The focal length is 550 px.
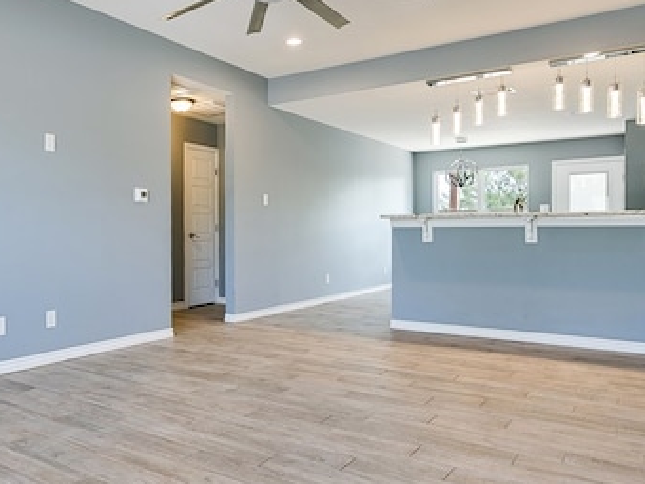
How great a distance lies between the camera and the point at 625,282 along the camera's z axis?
4719 millimetres

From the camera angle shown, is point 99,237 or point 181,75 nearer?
point 99,237

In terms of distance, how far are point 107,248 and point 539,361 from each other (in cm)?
344

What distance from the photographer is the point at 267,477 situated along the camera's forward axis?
2.17m

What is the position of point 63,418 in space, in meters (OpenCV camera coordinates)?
(-1.36, 0.92, 2.72)

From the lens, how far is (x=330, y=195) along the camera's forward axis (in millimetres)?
7728

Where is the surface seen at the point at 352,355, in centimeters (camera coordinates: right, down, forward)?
(21, 88, 435)

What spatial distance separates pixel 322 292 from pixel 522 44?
3947mm

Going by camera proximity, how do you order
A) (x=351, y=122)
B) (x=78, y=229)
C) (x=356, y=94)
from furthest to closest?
(x=351, y=122) → (x=356, y=94) → (x=78, y=229)

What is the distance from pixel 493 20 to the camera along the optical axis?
4658 millimetres

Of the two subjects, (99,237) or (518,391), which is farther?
(99,237)

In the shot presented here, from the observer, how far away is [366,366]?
13.1 ft

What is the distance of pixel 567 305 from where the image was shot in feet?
16.2

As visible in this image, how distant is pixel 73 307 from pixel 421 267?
3.22 meters

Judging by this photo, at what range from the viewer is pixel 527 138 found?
9345mm

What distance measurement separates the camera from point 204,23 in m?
4.45

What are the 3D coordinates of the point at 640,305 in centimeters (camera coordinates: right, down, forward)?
(245, 50, 466)

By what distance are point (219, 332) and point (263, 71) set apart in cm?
288

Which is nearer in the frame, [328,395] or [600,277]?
[328,395]

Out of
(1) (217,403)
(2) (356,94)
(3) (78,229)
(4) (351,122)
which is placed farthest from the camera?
(4) (351,122)

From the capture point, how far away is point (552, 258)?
4980 millimetres

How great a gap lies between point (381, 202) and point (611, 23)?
5157 mm

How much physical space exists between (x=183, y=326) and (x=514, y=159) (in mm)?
7066
